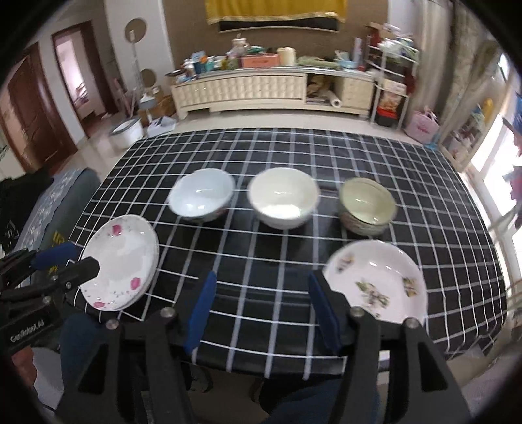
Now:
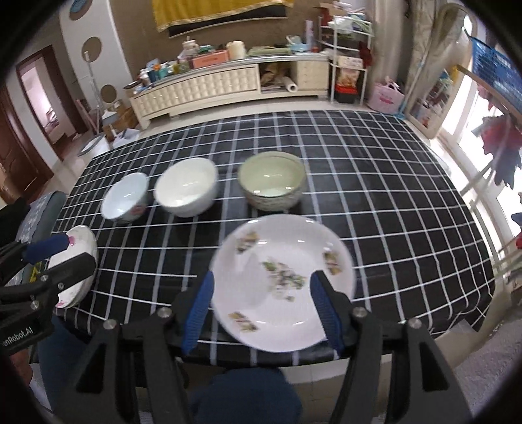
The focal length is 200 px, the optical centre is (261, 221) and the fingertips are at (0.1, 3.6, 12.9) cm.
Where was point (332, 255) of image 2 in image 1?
[410, 280]
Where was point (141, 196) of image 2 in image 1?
[229, 196]
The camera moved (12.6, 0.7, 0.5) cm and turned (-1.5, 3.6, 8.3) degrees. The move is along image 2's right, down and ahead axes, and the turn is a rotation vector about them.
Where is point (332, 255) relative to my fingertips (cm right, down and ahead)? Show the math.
In image 1: (410, 280)
Lens distortion: too large to triangulate
Estimated depth ≈ 23.6 cm
Right of the camera ≈ 8.9 cm
Down from the camera ≈ 4.3 cm
From the fingertips = (right, down, depth) − fingertips = (8.9, 4.3, 23.6) − (0.1, 3.6, 12.9) = (8.8, 0.7, 10.7) cm
If I closed now, would that point be between the fingertips? no
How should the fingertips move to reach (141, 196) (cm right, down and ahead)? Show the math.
In image 1: (229, 196)
Lens distortion: too large to triangulate
Estimated depth ≈ 28.6 cm
Right of the camera ≈ -19.8 cm
Down from the camera ≈ -4.1 cm
From the fingertips = (right, down, depth) − fingertips = (-19.8, -4.1, 28.6) − (0.1, 3.6, 12.9) = (-19.9, -7.7, 15.7) cm
If I closed now, would that point be between the fingertips? no
